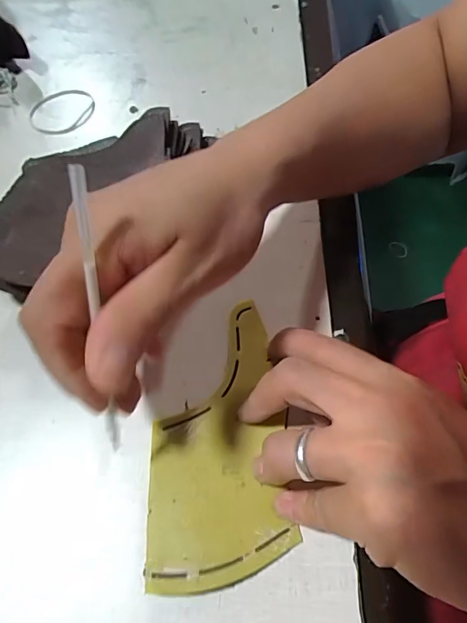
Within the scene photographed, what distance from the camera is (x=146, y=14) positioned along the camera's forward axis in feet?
1.481

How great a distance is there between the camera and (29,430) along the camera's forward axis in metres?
0.233

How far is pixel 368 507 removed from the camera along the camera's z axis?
0.151 meters

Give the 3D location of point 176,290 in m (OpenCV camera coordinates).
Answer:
(-0.021, -0.008, 0.161)

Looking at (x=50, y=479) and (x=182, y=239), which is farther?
(x=50, y=479)

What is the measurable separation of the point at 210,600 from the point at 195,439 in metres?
0.072

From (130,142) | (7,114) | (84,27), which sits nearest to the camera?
(130,142)

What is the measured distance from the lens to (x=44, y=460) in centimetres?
22.7

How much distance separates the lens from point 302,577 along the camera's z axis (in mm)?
201

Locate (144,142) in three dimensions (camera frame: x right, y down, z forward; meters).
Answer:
(-0.060, -0.115, 0.291)

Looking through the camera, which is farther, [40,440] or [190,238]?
[40,440]

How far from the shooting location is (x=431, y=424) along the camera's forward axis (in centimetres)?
17.0

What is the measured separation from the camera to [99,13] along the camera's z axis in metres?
0.451

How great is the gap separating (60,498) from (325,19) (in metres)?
0.522

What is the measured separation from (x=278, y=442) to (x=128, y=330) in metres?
0.080

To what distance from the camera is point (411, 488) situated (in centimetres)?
15.1

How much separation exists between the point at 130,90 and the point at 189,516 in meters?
0.354

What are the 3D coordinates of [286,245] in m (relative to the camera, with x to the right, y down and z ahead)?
(0.037, -0.046, 0.299)

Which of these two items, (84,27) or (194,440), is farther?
(84,27)

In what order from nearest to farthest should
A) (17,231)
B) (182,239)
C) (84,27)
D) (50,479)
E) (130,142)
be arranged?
(182,239) < (50,479) < (17,231) < (130,142) < (84,27)

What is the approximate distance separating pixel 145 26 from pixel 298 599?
1.656 feet

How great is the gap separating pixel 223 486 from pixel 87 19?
0.475m

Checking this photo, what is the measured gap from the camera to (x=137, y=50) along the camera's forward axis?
1.357 ft
